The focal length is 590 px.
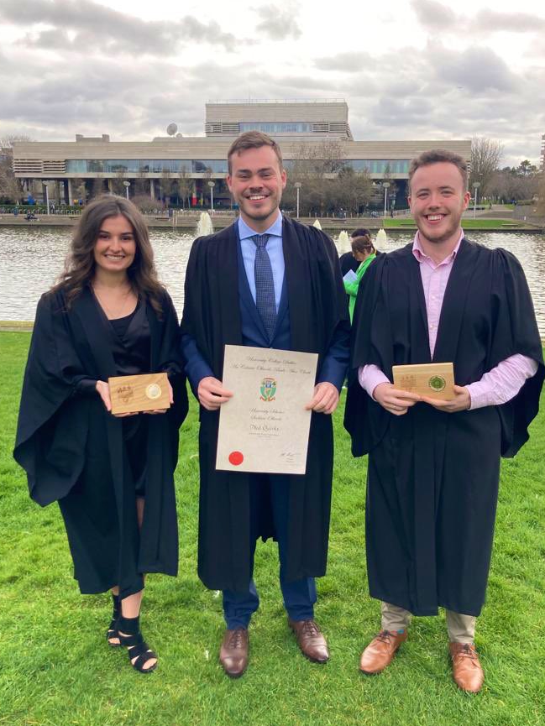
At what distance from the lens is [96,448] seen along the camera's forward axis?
111 inches

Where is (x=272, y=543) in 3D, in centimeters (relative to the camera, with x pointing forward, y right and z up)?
(423, 0, -132)

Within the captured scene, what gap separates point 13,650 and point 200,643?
954 millimetres

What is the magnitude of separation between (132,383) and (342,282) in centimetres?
115

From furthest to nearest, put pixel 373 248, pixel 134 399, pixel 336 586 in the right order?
pixel 373 248 → pixel 336 586 → pixel 134 399

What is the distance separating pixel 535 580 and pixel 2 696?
121 inches

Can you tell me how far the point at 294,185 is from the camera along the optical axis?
64436 mm

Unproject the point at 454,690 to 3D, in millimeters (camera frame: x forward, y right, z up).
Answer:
(2725, 871, -1565)

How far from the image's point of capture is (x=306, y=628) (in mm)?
3082

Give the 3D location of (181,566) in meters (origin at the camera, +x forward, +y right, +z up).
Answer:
(3.88, -0.61, -1.36)

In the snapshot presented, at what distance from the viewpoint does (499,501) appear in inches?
184

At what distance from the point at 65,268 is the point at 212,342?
2.56ft

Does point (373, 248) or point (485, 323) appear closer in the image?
point (485, 323)

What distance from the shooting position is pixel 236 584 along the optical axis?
9.67 feet

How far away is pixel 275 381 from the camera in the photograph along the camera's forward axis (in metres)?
2.69

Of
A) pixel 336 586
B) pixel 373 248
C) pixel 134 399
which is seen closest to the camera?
pixel 134 399

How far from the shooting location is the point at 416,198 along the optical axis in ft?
8.81

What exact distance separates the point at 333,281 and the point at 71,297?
1236 millimetres

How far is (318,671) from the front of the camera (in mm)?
2874

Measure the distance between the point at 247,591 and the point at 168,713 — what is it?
2.16 feet

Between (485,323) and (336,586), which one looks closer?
(485,323)

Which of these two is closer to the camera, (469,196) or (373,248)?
(469,196)

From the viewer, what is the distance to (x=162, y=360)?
2.85m
